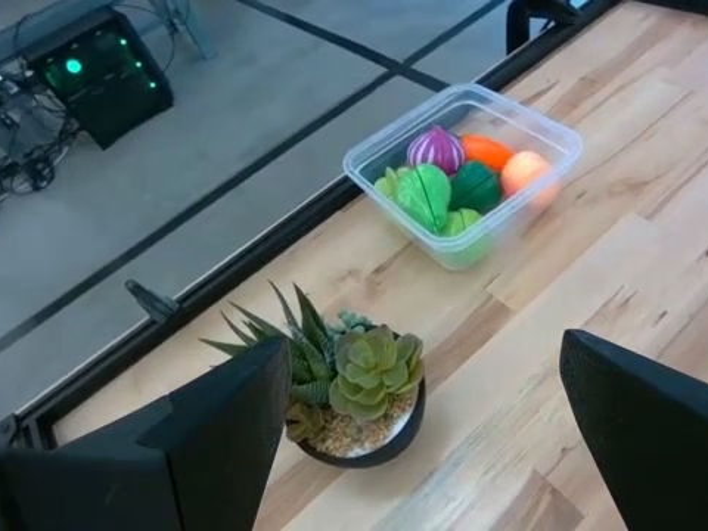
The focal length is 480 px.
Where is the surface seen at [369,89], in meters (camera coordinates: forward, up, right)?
(2.247, 0.827, 0.076)

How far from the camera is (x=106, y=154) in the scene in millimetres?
2540

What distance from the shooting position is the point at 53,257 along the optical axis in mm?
2127

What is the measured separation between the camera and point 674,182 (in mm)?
429

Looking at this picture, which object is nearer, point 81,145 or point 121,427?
point 121,427

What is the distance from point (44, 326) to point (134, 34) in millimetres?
1510

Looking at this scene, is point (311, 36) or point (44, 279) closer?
point (44, 279)

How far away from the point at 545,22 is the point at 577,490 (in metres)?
0.59

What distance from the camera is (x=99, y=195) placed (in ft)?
7.65

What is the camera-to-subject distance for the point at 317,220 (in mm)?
525

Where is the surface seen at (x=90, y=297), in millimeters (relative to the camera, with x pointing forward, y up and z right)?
(1899, -124, -1018)

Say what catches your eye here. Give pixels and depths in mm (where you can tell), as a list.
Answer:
- clear tupperware (463,168)
- spiky green potted plant (351,375): 315 mm

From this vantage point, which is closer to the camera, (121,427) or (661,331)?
(121,427)

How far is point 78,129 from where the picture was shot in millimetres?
2677

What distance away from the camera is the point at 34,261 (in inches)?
84.66

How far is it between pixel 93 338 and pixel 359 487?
5.553 feet

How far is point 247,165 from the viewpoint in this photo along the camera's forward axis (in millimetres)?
2145

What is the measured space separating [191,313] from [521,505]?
348mm
